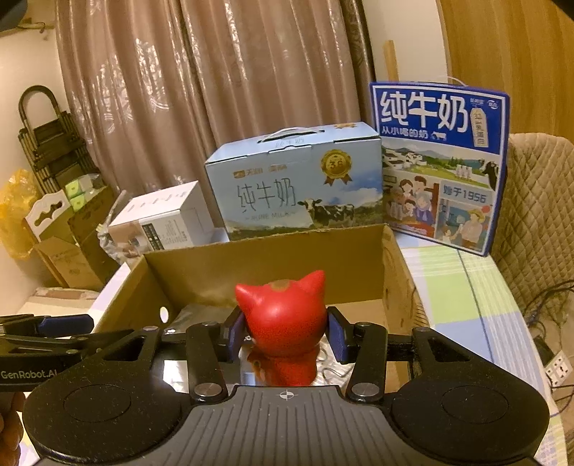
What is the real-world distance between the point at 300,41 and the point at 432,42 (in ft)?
2.70

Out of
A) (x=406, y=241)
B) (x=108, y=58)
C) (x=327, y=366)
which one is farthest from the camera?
(x=108, y=58)

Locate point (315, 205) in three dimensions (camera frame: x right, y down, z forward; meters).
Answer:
(0.046, -0.068, 0.424)

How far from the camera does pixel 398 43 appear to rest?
0.54 m

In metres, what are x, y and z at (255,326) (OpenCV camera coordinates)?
(-0.014, 0.036, 0.119)

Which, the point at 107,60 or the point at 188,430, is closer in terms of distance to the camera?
the point at 188,430

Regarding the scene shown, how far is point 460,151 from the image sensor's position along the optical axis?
32.1cm

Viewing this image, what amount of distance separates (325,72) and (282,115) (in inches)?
12.42

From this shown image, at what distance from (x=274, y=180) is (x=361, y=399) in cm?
37.6

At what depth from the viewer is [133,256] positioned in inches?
19.52

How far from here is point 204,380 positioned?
60 millimetres

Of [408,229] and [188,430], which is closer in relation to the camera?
[188,430]

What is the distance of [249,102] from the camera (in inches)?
45.79

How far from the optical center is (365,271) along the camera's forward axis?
13.28 inches

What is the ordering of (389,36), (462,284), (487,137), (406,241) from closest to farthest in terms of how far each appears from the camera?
(487,137), (462,284), (406,241), (389,36)

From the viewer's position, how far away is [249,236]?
46.6cm

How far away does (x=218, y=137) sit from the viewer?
4.086 ft

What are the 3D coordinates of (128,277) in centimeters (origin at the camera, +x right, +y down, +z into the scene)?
(-20.7, 3.9, 30.9)

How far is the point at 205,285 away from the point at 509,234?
60.1 centimetres

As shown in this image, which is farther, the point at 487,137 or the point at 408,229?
the point at 408,229

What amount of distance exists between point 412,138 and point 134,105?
1.51 meters

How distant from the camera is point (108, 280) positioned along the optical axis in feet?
3.38

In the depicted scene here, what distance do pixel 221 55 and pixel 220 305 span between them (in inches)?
49.38
